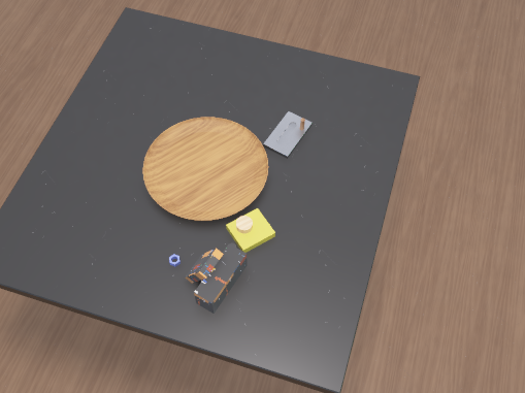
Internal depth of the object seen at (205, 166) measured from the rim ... 1.4 cm
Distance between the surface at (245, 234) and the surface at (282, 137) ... 25.4 cm
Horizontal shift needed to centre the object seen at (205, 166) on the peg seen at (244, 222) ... 16.1 cm
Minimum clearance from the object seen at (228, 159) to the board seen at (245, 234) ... 1.1 cm
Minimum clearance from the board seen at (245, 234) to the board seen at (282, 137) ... 14.5 cm
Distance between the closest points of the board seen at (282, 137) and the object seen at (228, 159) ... 1.1 cm
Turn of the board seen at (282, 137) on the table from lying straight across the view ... 58°
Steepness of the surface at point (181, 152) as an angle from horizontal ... 0°
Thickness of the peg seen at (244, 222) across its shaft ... 3.2 cm
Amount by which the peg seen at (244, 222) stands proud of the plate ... 1.3 cm
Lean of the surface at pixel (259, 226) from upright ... 90°
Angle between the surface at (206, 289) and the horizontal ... 0°
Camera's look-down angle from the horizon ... 58°
